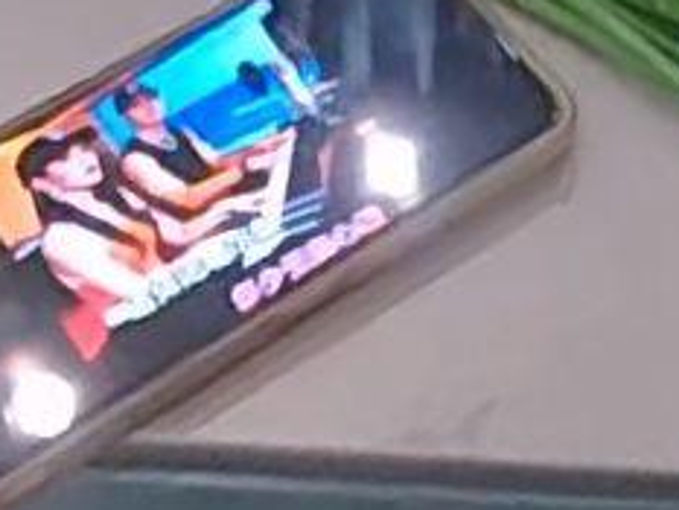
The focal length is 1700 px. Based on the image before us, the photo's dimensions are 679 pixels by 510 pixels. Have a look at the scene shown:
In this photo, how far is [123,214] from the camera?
381 mm

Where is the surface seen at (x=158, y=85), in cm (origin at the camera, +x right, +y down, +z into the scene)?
(-4.2, -3.9, 39.7)

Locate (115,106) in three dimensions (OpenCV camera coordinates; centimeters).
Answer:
(-5.1, -3.4, 39.4)

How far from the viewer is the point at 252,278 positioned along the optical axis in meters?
0.372

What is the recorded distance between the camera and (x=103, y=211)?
1.252 ft

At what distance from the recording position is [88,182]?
0.386 metres

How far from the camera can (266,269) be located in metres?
0.373

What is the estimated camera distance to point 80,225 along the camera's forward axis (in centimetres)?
38.0

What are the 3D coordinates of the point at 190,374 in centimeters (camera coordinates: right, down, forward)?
(-3.1, 2.5, 36.6)

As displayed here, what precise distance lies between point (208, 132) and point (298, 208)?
30 millimetres

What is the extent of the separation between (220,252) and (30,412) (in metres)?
0.052

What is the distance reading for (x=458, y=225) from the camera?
1.258ft

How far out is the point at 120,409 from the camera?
0.362 meters

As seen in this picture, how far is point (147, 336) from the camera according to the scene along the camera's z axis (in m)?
0.367
